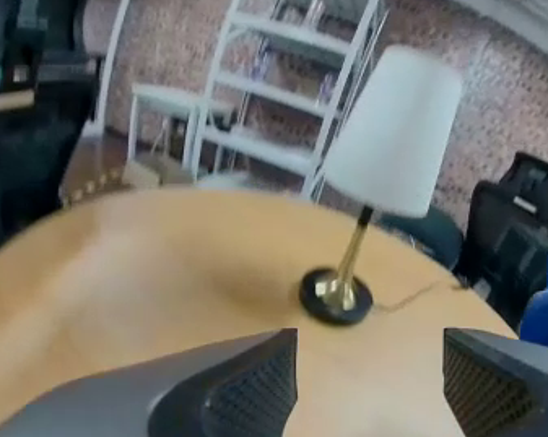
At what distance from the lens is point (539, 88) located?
1.163m

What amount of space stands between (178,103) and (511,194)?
2320 mm

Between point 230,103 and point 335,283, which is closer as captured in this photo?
point 335,283

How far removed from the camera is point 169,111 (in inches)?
81.26

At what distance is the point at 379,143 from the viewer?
0.244m

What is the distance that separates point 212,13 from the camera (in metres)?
2.210

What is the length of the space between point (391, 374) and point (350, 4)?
2203 mm

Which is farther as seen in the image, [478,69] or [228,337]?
[478,69]

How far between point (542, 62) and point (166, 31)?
151.85 inches

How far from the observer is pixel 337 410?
241 mm

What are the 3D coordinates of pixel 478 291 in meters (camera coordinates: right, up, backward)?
(0.794, -0.313, -0.728)

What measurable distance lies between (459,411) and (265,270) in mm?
413

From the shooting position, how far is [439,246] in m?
0.902

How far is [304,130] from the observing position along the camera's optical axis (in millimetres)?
2204

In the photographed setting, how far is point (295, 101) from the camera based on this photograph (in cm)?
158.7

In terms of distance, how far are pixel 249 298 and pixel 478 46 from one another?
249.3 centimetres

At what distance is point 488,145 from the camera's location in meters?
1.560

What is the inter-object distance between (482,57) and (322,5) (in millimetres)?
1412

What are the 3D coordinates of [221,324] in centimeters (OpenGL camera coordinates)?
(-7.7, -14.4, -34.3)

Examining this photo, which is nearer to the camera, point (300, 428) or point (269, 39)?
point (300, 428)

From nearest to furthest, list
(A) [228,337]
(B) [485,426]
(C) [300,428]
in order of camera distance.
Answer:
1. (B) [485,426]
2. (C) [300,428]
3. (A) [228,337]

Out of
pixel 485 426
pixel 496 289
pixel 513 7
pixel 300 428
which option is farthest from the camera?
pixel 513 7

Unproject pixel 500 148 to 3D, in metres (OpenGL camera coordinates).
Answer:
(1.957, 0.664, -1.518)
